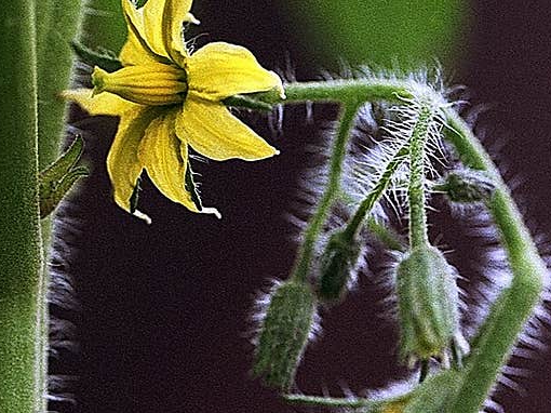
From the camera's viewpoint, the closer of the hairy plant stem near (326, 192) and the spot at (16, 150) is the spot at (16, 150).
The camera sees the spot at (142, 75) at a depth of 17.6 cm.
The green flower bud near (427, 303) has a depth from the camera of 18.3 cm.
